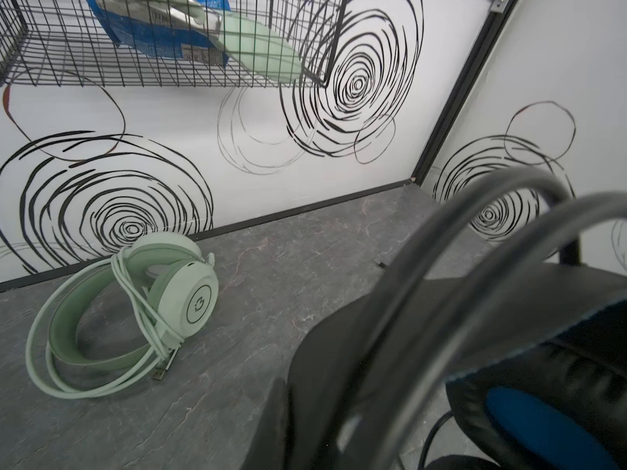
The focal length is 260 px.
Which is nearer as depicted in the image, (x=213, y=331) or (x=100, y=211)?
(x=213, y=331)

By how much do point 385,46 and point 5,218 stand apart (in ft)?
2.239

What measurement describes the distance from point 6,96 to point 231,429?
0.460m

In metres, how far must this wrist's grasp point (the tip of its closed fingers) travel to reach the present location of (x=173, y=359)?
0.334

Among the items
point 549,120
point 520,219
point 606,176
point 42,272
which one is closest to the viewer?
point 42,272

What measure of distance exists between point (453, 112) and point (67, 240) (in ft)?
2.861

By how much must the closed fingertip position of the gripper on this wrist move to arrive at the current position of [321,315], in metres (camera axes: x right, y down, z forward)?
(0.019, 0.073, 0.344)

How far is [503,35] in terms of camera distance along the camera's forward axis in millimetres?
599

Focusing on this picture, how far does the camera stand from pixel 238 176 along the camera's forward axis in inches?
20.43

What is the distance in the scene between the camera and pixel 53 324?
30.2cm

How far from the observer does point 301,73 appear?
0.272 metres

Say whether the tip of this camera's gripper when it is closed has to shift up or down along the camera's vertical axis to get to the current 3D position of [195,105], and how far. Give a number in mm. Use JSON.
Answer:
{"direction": "up", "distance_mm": 243}

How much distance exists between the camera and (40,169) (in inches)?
13.54

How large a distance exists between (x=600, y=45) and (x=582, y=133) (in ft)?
0.440

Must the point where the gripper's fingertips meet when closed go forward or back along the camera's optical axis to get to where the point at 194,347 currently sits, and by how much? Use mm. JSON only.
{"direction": "forward", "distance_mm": 269}

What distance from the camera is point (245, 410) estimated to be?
0.324 meters

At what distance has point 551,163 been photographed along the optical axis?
581mm

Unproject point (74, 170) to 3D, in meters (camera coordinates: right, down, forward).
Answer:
(-0.358, -0.090, 0.368)

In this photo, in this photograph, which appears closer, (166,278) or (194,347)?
(166,278)

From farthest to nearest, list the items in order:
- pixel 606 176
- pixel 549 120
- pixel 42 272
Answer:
pixel 549 120 > pixel 606 176 > pixel 42 272

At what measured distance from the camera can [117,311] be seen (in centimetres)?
37.5

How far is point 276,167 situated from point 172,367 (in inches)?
15.20

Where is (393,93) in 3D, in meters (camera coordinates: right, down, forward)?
(0.172, -0.289, 0.593)

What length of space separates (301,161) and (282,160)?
0.154 feet

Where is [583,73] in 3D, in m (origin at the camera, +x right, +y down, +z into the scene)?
(0.485, -0.273, 0.517)

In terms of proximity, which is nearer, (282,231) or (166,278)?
(166,278)

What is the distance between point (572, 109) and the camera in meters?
0.539
